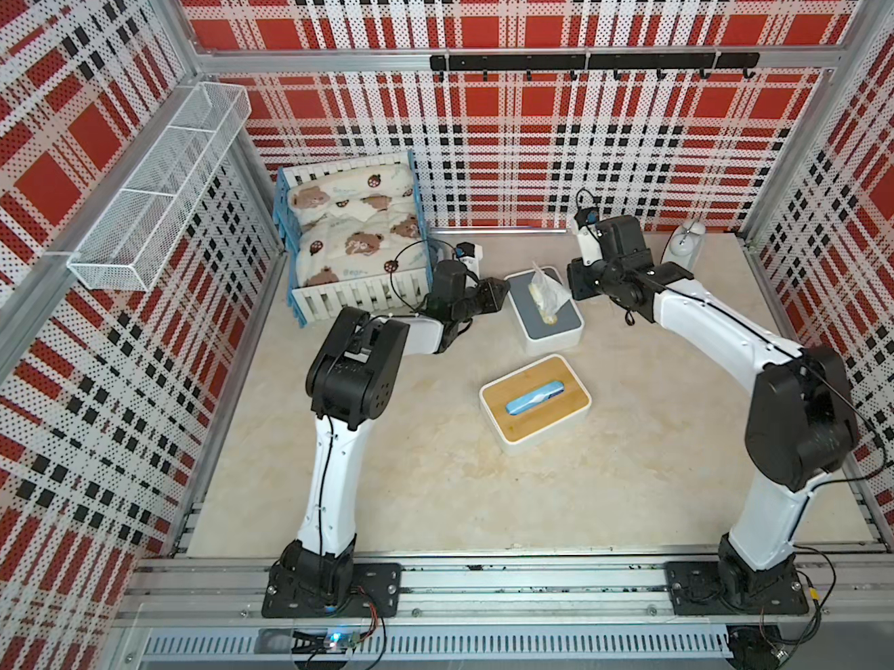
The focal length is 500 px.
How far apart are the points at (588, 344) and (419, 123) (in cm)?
58.9
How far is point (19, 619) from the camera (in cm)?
58.7
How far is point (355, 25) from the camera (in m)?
0.884
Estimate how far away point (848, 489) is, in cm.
84.9
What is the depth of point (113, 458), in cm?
73.5
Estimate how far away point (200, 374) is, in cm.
94.9
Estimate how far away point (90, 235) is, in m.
0.647
